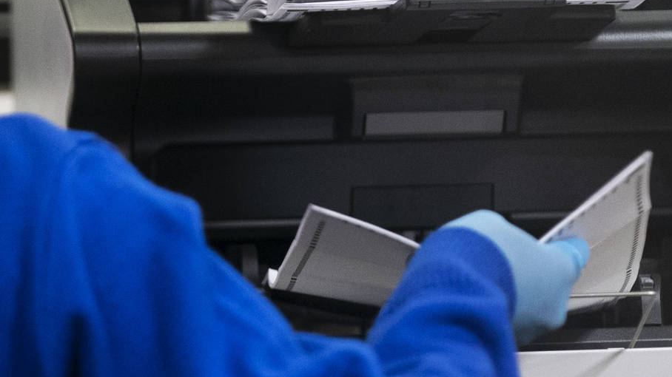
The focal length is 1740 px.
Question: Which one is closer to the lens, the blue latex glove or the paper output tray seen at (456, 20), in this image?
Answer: the blue latex glove

